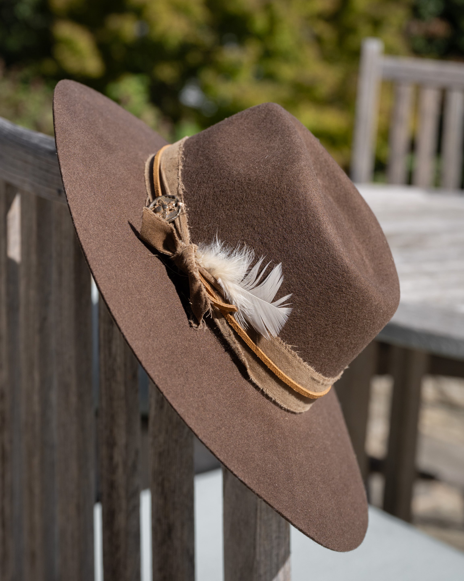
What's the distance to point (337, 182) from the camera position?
65.2 centimetres
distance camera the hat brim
54.9 centimetres
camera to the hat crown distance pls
56.3 centimetres
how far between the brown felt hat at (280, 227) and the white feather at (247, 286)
4.4 centimetres
